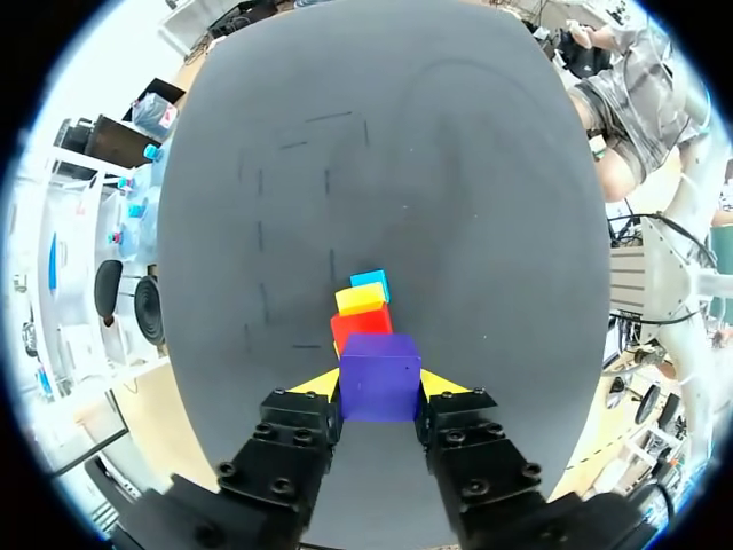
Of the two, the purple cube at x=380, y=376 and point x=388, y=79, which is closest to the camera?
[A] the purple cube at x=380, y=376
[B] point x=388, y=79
A
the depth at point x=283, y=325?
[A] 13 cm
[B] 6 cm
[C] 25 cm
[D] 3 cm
C
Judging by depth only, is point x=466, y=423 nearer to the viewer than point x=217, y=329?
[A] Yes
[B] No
A
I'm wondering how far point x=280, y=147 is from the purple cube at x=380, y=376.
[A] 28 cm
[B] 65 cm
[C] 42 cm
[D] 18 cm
A
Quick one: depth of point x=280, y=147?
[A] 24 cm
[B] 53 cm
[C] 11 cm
A
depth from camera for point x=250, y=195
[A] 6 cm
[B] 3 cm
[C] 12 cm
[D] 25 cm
D
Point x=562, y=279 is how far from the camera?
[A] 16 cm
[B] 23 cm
B
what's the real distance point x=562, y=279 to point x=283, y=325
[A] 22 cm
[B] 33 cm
B
